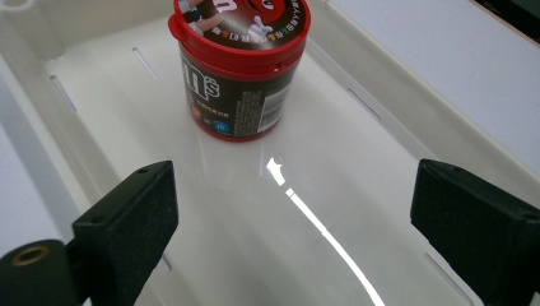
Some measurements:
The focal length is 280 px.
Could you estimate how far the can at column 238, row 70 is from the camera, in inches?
Approximately 4.9in.
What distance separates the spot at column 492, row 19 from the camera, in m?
It's about 0.323m away.
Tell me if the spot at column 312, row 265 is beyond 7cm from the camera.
Yes
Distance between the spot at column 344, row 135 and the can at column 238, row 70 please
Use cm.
I'd say 10.6cm.
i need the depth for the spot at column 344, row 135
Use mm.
Close to 201mm.
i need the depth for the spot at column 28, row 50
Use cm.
17.3cm or so.
